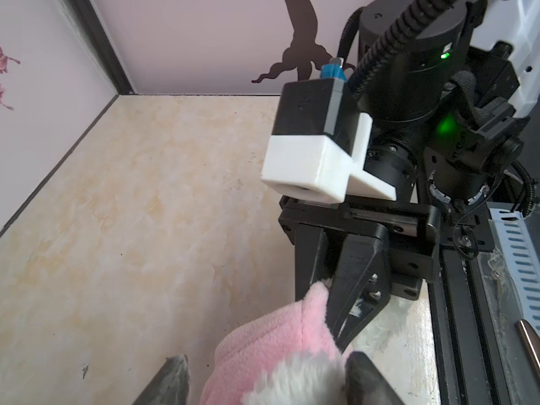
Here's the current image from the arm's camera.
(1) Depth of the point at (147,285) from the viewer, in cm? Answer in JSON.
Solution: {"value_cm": 42.2}
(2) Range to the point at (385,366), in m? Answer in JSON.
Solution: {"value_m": 0.327}
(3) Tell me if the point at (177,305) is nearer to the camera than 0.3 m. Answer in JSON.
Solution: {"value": false}
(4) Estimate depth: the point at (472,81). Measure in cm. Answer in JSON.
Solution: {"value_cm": 22.6}
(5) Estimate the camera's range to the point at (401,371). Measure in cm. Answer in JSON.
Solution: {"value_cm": 32.3}
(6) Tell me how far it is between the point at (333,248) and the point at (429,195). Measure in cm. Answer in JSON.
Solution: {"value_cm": 32.9}
